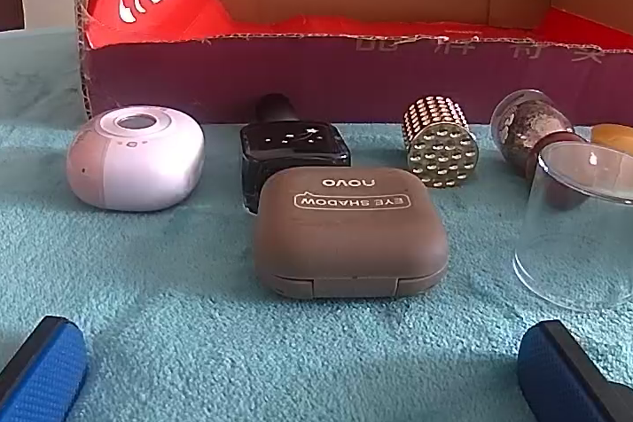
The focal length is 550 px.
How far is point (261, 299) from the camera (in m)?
0.13
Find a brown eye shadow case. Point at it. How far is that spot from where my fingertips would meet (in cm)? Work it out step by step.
Where the fingertips would meet: pixel (297, 315), depth: about 13.1 cm
Brown eye shadow case: pixel (335, 233), depth: about 12.7 cm
Forward = object depth - fingertip depth = 12.7 - 13.1 = -0.4 cm
Right of the fingertips: about 0.9 cm
Down from the fingertips: about -2.1 cm
Total distance = sqrt(forward^2 + right^2 + down^2) = sqrt((-0.4)^2 + 0.9^2 + (-2.1)^2) = 2.3 cm
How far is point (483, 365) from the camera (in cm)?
10.8
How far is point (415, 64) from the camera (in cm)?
22.4
